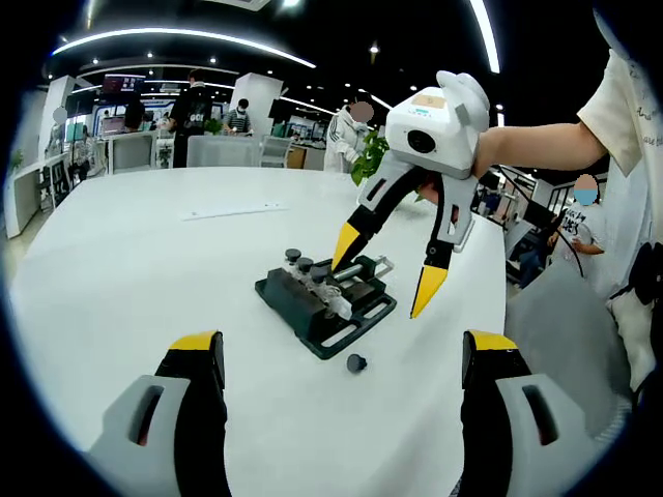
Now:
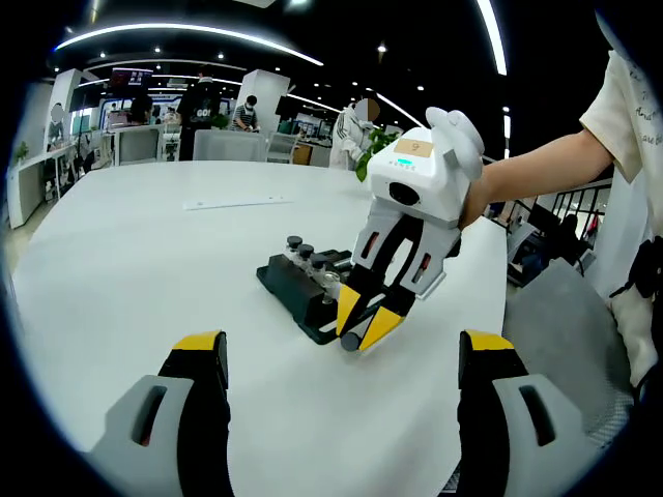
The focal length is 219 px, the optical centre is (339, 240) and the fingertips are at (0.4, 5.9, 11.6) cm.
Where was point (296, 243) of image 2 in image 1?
[295, 257]
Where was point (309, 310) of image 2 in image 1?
[311, 325]
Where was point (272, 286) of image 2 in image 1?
[272, 300]
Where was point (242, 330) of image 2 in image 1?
[242, 344]
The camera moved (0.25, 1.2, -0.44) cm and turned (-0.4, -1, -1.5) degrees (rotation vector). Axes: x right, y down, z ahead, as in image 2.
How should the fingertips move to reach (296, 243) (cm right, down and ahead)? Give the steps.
Same point in image 1: (295, 257)
Lens distortion: small
With the camera's turn undone = (295, 257) rotated by (0.4, 1, 1.5) degrees = (299, 254)
Disparity in y = 254 - 243 = 11 px
Pixels from centre = 254 - 240 = 14 px
Depth = (focal length * move down - pixels from centre * move ahead) / disparity = (219 * 1.2 - 14 * (-0.44)) / 11 = (262.8 - (-6.16)) / 11 = 268.96 / 11 = 24.5 cm
Right of the camera = (x - centre x) * depth / focal length = (296 - 339) * 24.5 / 219 = -4.8 cm
Down from the camera = (y - centre y) * depth / focal length = (243 - 240) * 24.5 / 219 = 0.3 cm
From the fingertips = (right, down, depth) - fingertips = (-4.8, 0.3, 24.5) - (0.4, 5.9, 11.6) = (-5.2, -5.6, 12.9) cm
Between the fingers? no
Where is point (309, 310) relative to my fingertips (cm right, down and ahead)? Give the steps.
Same point in image 1: (311, 325)
Lens distortion: too large to triangulate
Estimated depth ~ 20.8 cm
Right of the camera ~ -3.0 cm
Down from the camera ~ 7.0 cm
From the fingertips = (right, down, depth) - fingertips = (-3.0, 7.0, 20.8) - (0.4, 5.9, 11.6) = (-3.4, 1.1, 9.2) cm
Between the fingers? no
